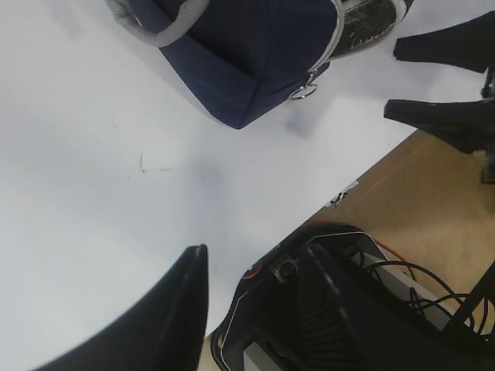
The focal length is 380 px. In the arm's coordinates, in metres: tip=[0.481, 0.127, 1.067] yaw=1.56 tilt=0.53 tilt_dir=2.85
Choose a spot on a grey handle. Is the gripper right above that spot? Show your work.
Grey handle: pixel (188, 15)
Going straight down, the gripper lands at: (205, 240)
Gap right in the image ≈ -0.025 m
Gap up in the image ≈ 0.150 m
Image right, in the arm's axes = (cos(yaw), sin(yaw)) = (cos(1.56), sin(1.56)) = (0.011, 1.000)
Image up, in the arm's axes = (-sin(yaw), cos(yaw)) = (-1.000, 0.011)
Move = gap right × image right + gap up × image up = -0.025 × (0.011, 1.000) + 0.150 × (-1.000, 0.011) = (-0.150, -0.023) m
New position = tip + move = (0.481, 0.127) + (-0.150, -0.023) = (0.331, 0.104) m
Distance to move = √((-0.150)² + (-0.023)²) = 0.152 m
Lined up (within 0.02 m)? 0.152 ≥ 0.02, so no
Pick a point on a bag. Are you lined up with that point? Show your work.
Bag: pixel (246, 56)
Going straight down, the gripper lands at: (205, 240)
Gap right in the image ≈ 0.017 m
Gap up in the image ≈ 0.134 m
Image right, in the arm's axes = (cos(yaw), sin(yaw)) = (cos(1.56), sin(1.56)) = (0.011, 1.000)
Image up, in the arm's axes = (-sin(yaw), cos(yaw)) = (-1.000, 0.011)
Move = gap right × image right + gap up × image up = 0.017 × (0.011, 1.000) + 0.134 × (-1.000, 0.011) = (-0.134, 0.018) m
New position = tip + move = (0.481, 0.127) + (-0.134, 0.018) = (0.347, 0.145) m
Distance to move = √((-0.134)² + 0.018²) = 0.135 m
Lined up (within 0.02 m)? 0.135 ≥ 0.02, so no
